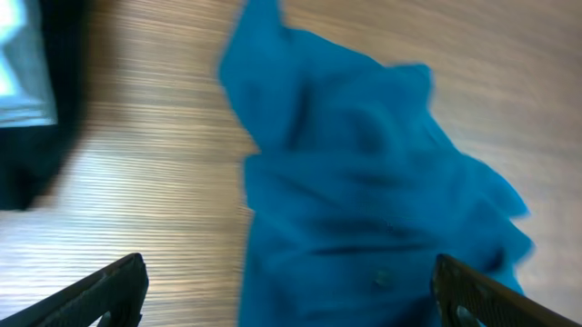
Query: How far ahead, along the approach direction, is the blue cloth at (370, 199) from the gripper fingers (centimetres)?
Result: 15.8 cm
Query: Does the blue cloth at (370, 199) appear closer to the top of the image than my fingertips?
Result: yes
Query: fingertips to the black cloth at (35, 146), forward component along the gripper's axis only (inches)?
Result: 3.6 in
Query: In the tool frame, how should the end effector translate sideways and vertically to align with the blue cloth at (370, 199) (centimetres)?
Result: right 7.3 cm / down 7.5 cm
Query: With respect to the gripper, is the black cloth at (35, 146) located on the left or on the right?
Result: left
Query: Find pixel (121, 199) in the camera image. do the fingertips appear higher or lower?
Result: lower
